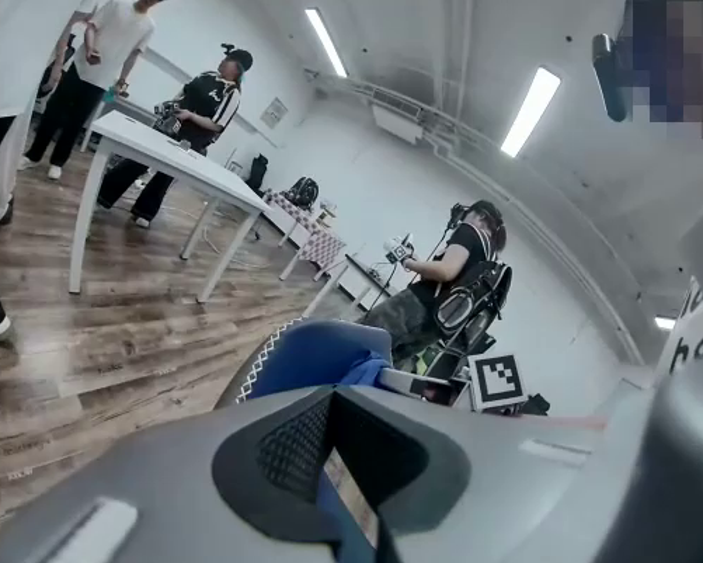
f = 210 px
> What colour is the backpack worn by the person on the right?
The backpack is mostly black.
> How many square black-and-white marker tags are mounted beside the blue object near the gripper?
There is one marker tag there.
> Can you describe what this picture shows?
It is a tilted wide-angle view past a grey gripper into a room with a wood-look floor, where several people stand near tables and some of them wear head-mounted gear and hold devices.
> Determine the additional camera distance of pixel column 279, row 113 over pixel column 389, row 117. (Unit: m) Leave out the unit.
0.53
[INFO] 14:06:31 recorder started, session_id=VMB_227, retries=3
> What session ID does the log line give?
The session ID is VMB_227.
